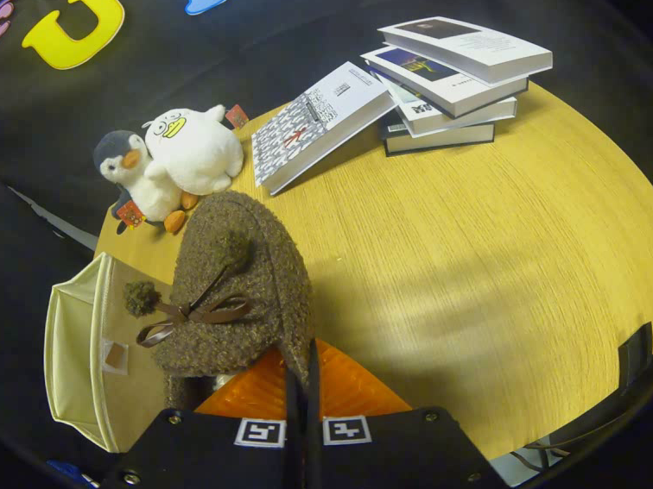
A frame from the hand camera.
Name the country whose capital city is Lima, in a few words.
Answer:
Peru
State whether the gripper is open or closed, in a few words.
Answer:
Closed
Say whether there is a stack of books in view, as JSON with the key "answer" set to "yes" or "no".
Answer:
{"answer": "yes"}
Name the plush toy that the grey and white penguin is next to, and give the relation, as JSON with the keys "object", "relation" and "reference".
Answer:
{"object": "plush penguin", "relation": "next to", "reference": "white plush toy with a yellow beak"}
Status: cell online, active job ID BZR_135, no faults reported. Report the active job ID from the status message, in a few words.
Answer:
BZR_135
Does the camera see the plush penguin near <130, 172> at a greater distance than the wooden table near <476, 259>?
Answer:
Yes
